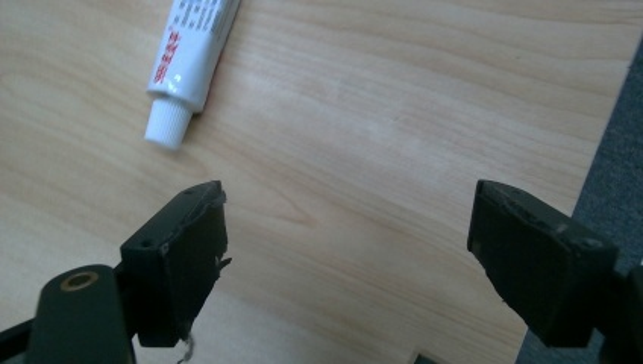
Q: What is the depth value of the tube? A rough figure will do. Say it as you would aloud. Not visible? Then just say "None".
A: thirteen centimetres
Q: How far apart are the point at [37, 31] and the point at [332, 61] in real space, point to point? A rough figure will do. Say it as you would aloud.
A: thirteen centimetres
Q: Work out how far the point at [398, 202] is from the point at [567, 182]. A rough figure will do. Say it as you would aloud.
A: seven centimetres
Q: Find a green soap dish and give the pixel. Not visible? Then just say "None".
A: None
